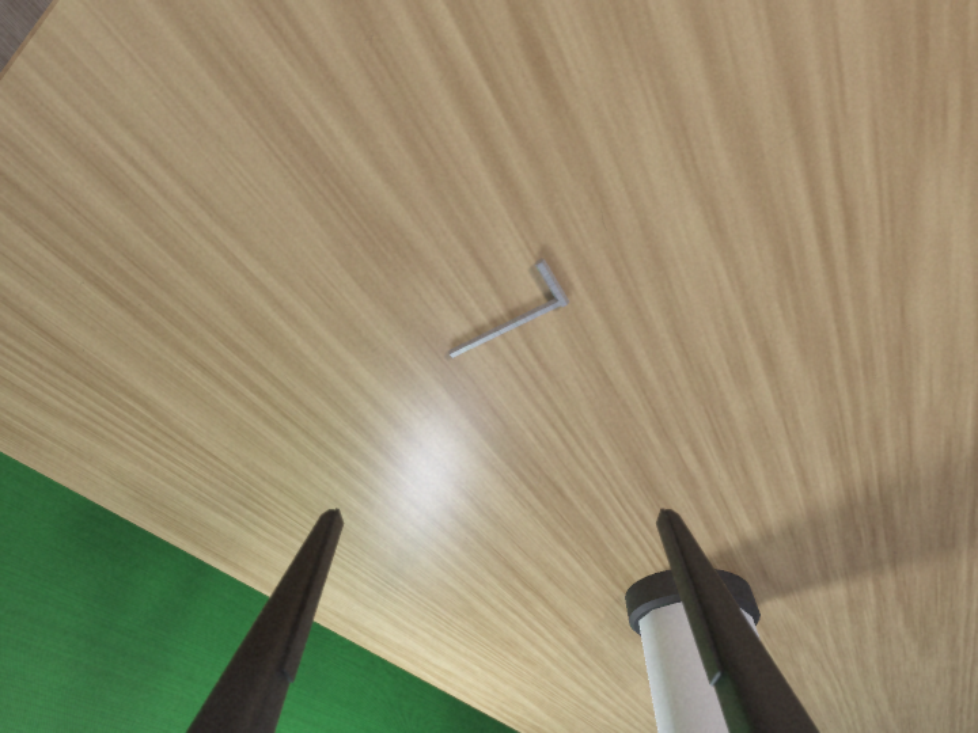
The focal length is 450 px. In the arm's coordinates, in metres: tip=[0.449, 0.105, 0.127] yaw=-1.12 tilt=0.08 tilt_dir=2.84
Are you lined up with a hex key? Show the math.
Hex key: at (523, 318)
Where the gripper would land: (509, 323)
Offset right in the picture ≈ 0.006 m
Offset up in the picture ≈ 0.003 m
Picture right, in the arm's axes = (cos(yaw), sin(yaw)) = (cos(-1.12), sin(-1.12)) = (0.436, -0.900)
Picture up, in the arm's axes = (-sin(yaw), cos(yaw)) = (0.900, 0.436)
Move = offset right × picture right + offset up × picture up = 0.006 × (0.436, -0.900) + 0.003 × (0.900, 0.436) = (0.005, -0.004) m
New position = tip + move = (0.449, 0.105) + (0.005, -0.004) = (0.454, 0.101) m
Distance to move = √(0.005² + (-0.004)²) = 0.006 m
Lined up (within 0.02 m)? 0.006 < 0.02, so yes
